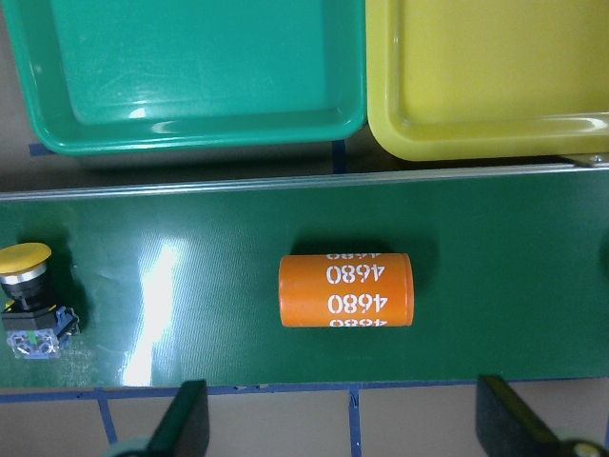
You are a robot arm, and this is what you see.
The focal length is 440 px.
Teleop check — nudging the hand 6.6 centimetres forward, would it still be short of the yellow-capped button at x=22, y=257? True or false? True
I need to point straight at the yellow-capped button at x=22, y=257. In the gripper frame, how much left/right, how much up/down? Shift 19.6 centimetres left and 2.5 centimetres up.
